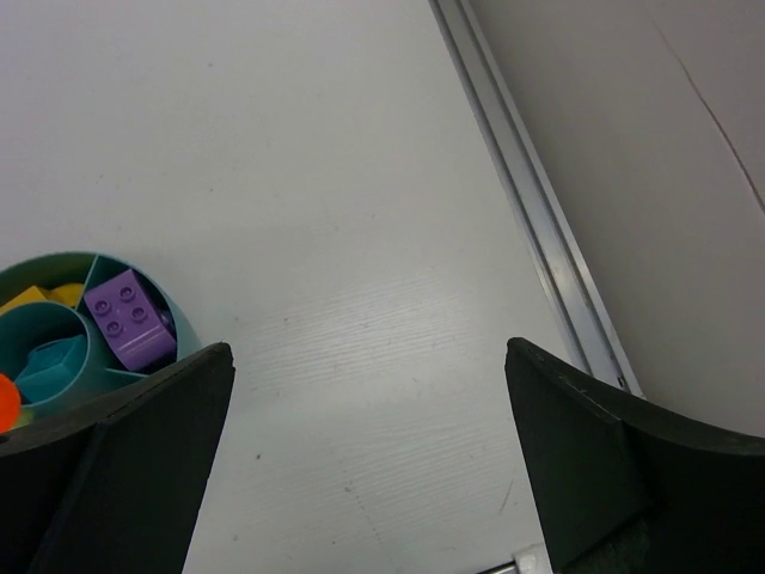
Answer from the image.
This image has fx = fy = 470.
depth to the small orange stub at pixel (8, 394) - 21 centimeters
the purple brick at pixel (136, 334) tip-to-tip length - 6 centimeters
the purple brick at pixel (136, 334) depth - 29 centimeters
